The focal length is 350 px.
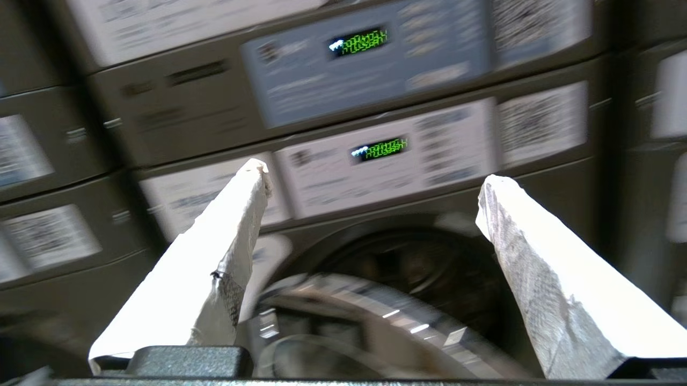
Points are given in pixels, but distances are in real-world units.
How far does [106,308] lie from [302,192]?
0.391 metres

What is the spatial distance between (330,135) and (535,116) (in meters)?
0.264

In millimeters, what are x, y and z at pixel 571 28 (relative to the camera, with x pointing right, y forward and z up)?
(267, 406, 199)

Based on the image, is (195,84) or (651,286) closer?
(195,84)

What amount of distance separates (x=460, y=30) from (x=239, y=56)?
9.89 inches

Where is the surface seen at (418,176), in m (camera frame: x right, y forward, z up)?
(0.101, 0.468, 0.029)

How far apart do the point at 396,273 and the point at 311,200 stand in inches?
7.19

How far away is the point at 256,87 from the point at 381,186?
20.0cm

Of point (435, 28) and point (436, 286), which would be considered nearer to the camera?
point (435, 28)

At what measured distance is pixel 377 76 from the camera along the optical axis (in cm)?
40.9

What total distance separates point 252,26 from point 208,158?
17.0 centimetres

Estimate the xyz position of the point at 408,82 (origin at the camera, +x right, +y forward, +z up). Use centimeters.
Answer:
(7.7, 41.4, 13.7)

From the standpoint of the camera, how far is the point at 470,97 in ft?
1.402

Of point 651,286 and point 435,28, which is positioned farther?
point 651,286

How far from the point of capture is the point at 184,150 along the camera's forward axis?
44.5 centimetres

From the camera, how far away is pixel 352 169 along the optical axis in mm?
459

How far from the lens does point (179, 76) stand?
1.330 ft

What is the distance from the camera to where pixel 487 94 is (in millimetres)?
427

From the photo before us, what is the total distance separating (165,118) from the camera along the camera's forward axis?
42.9cm

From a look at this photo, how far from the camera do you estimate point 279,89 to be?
0.412m

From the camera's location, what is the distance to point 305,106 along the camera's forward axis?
422mm
